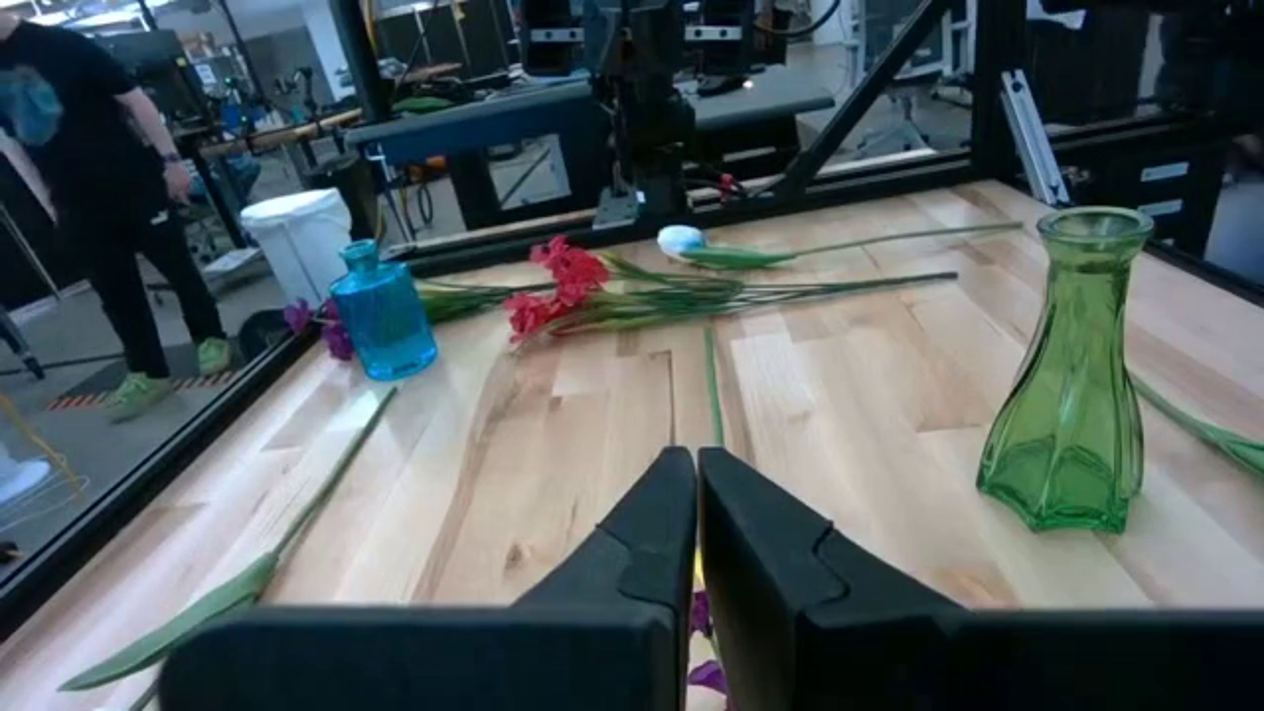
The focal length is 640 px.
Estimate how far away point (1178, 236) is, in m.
0.70
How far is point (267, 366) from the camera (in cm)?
56.8
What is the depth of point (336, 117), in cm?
467.2
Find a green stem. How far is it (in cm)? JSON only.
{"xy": [305, 516], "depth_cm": 38.2}
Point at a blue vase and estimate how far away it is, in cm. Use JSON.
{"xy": [376, 293], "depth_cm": 50.6}
